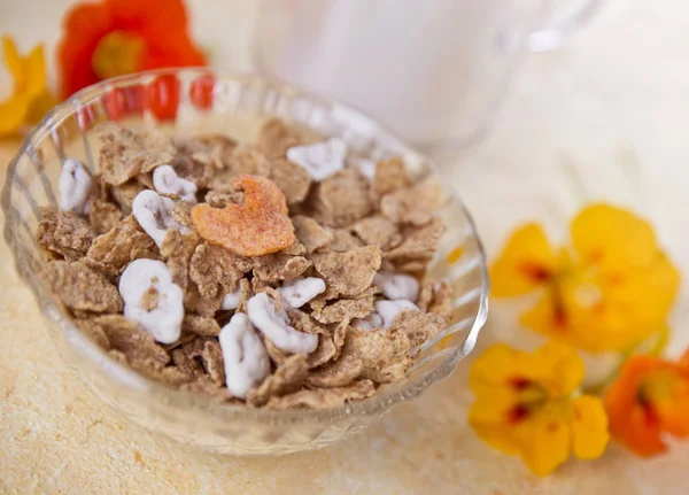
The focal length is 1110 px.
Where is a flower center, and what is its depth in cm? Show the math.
Location: (117, 55)
Edge pixels: (93, 68), (144, 41)
Size in pixels = sqrt((144 - 93)^2 + (68 - 41)^2) = 58 px
Physical size ≈ 1.8 cm
Depth = focal length * physical size / size in pixels = 1110 * 1.8 / 58 = 34.4 cm
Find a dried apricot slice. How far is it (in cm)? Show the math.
Location: (248, 219)
Edge pixels: (194, 225), (287, 216)
Size in pixels = sqrt((287 - 194)^2 + (225 - 216)^2) = 93 px
Physical size ≈ 2.4 cm
Depth = focal length * physical size / size in pixels = 1110 * 2.4 / 93 = 28.6 cm
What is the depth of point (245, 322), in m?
0.267
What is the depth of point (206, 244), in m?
0.277
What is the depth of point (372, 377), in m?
0.275
